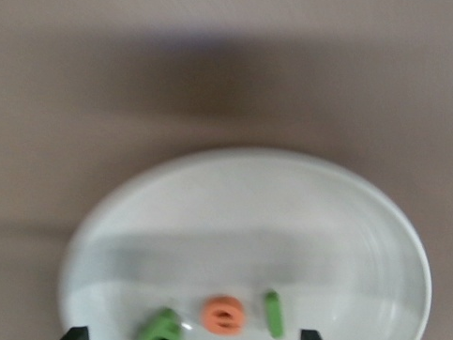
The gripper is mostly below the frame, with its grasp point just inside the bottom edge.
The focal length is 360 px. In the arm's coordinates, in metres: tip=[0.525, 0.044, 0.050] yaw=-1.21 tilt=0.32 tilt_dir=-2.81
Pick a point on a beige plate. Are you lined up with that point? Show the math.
Beige plate: pixel (249, 279)
Spot straight below the gripper: (202, 271)
Offset right in the picture ≈ 0.027 m
Offset up in the picture ≈ -0.006 m
Picture right, in the arm's axes = (cos(yaw), sin(yaw)) = (cos(-1.21), sin(-1.21)) = (0.353, -0.936)
Picture up, in the arm's axes = (-sin(yaw), cos(yaw)) = (0.936, 0.353)
Move = offset right × picture right + offset up × picture up = 0.027 × (0.353, -0.936) + (-0.006) × (0.936, 0.353) = (0.004, -0.027) m
Target = tip + move = (0.525, 0.044) + (0.004, -0.027) = (0.529, 0.017) m
Distance to move = √(0.004² + (-0.027)²) = 0.027 m
Lined up (within 0.02 m)? 0.027 ≥ 0.02, so no
